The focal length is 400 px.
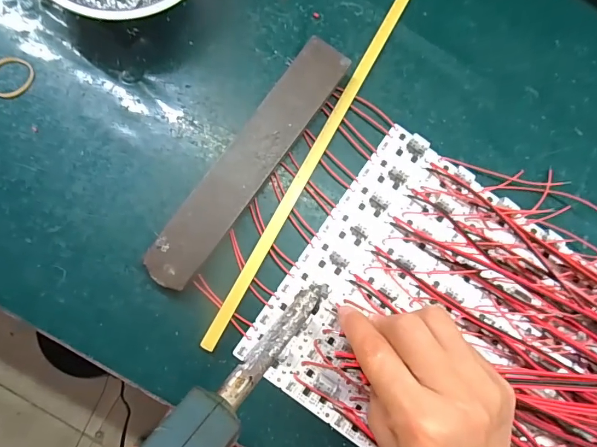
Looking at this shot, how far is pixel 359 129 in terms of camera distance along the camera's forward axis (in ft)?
0.988

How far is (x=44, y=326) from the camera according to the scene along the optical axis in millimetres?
247

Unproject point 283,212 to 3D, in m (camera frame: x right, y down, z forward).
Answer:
(-0.011, -0.007, 0.279)

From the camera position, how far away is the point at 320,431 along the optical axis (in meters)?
0.264

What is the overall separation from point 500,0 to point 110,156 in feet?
1.070

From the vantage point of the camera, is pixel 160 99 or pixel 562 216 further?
pixel 562 216

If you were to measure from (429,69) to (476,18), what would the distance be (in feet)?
0.191

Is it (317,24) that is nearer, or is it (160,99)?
(160,99)

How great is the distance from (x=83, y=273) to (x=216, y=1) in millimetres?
221

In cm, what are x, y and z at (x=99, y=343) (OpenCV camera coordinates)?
(-13.2, 8.0, 25.2)

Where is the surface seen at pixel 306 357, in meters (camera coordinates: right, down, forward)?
(0.005, 0.091, 0.269)

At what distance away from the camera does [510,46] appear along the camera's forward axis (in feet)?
1.094

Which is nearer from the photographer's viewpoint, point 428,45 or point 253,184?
point 253,184

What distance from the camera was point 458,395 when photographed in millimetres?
196

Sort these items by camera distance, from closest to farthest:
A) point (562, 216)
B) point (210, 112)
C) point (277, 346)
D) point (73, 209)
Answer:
point (277, 346)
point (73, 209)
point (210, 112)
point (562, 216)

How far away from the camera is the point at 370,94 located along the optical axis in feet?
1.011

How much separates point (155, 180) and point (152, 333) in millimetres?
105

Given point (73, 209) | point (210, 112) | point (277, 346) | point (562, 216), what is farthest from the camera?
point (562, 216)

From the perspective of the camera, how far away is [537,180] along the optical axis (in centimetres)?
32.1

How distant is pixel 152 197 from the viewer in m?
0.270

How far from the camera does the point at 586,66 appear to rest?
13.51 inches

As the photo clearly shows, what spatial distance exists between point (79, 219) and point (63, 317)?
0.066 metres

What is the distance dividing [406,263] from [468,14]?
0.207m
